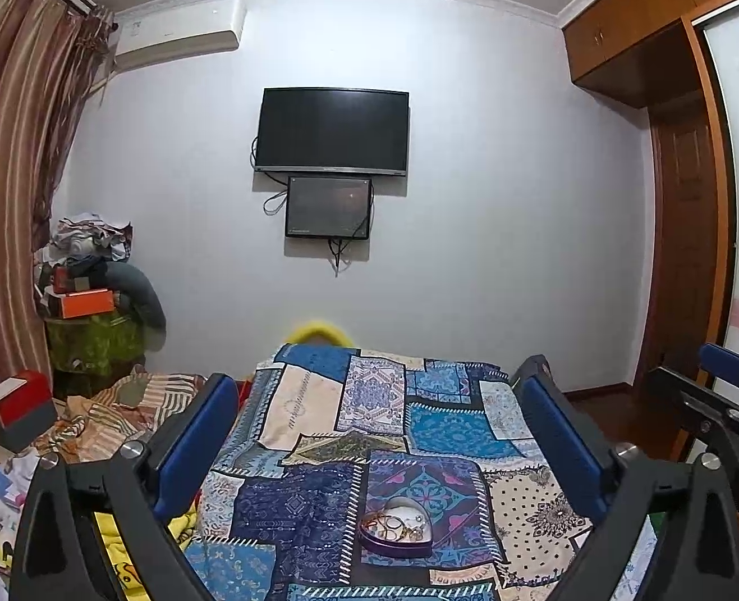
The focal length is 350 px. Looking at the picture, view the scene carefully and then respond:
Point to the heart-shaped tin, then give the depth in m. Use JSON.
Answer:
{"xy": [396, 527], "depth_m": 0.398}

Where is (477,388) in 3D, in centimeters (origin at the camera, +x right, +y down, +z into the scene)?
(32.5, 26.9, 98.7)

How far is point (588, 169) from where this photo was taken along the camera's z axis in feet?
5.490

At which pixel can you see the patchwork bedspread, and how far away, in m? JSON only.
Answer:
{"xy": [323, 508], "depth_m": 0.453}

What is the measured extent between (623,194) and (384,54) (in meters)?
1.713

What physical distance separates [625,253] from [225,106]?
2568 mm

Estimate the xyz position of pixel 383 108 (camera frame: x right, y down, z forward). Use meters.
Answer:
(0.063, -0.934, 1.497)

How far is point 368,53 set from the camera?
1497mm

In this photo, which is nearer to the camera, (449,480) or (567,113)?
(449,480)

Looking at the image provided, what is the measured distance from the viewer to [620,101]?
5.237 feet

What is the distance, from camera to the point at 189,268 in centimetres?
163.6

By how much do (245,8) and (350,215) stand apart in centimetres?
145.7

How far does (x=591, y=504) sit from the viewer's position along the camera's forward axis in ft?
0.234

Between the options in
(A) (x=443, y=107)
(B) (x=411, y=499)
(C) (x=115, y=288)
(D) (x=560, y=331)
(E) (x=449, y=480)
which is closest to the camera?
(B) (x=411, y=499)

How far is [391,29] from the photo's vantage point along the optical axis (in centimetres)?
147.3

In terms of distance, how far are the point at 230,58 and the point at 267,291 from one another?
1.331 meters

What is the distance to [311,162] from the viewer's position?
1523 mm

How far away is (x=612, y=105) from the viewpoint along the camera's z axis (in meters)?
1.610

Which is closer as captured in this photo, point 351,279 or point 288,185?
point 288,185
